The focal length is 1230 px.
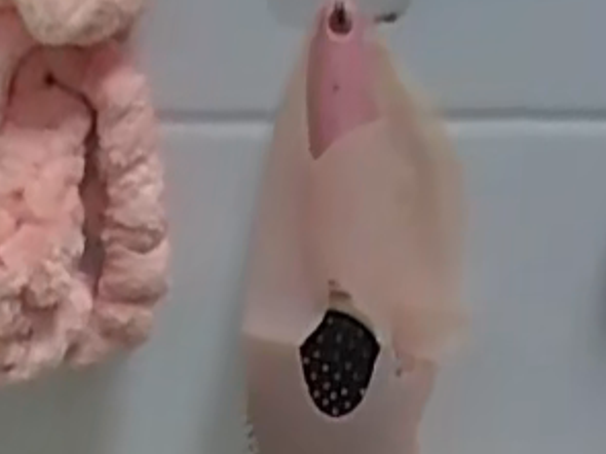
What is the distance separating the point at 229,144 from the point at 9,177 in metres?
0.102

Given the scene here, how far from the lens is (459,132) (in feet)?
1.738

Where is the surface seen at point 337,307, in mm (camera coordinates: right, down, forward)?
(15, 35, 540)

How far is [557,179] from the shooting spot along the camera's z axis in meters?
0.548

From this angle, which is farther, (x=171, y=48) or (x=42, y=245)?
(x=171, y=48)

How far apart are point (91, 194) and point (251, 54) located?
103mm

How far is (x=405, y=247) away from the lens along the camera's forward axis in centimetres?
57.1

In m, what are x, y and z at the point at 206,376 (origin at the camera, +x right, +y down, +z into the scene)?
(-0.050, 0.077, 0.630)

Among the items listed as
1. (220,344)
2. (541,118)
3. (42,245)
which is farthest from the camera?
(220,344)

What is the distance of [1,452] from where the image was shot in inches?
25.67

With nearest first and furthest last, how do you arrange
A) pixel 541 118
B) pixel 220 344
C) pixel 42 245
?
1. pixel 42 245
2. pixel 541 118
3. pixel 220 344

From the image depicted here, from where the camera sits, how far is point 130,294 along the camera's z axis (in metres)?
0.517

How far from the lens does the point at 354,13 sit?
493 mm

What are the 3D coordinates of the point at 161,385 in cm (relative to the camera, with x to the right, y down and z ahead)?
(-7.3, 8.1, 63.3)

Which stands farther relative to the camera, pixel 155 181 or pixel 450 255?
pixel 450 255

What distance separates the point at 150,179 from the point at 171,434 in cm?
20.2

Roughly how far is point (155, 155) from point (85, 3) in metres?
0.089

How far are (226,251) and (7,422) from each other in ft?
0.555

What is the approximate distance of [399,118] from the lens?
52.1 centimetres

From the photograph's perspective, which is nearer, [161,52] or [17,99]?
[17,99]

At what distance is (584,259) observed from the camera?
23.19 inches

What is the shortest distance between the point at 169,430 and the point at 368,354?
0.541 ft

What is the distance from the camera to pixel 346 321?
1.751ft
